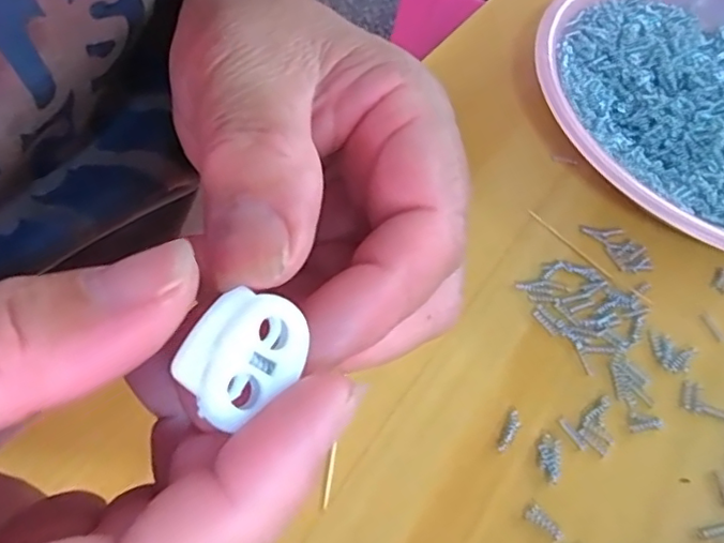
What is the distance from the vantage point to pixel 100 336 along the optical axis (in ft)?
0.29

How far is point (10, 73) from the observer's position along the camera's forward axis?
0.14m

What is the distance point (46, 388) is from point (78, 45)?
107 millimetres

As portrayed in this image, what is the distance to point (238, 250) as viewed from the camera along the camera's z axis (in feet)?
0.33

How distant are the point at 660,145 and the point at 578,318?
9.2cm

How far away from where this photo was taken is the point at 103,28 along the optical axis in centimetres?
15.8

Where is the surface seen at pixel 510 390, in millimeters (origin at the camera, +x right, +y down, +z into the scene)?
(53, 41, 225)

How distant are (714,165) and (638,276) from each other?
2.42 inches

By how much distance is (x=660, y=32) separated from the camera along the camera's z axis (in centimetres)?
29.5

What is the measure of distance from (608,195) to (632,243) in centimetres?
2.7

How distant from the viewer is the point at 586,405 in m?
0.22

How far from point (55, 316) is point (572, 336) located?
0.19m

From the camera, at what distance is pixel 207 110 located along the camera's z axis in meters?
0.12

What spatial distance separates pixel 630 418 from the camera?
222mm

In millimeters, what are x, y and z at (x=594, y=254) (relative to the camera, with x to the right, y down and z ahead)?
(98, -9, 256)

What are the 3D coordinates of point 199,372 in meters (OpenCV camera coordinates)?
(-0.025, 0.015, 0.095)

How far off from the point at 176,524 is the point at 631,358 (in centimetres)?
19.6

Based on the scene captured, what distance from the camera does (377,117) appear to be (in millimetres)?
128
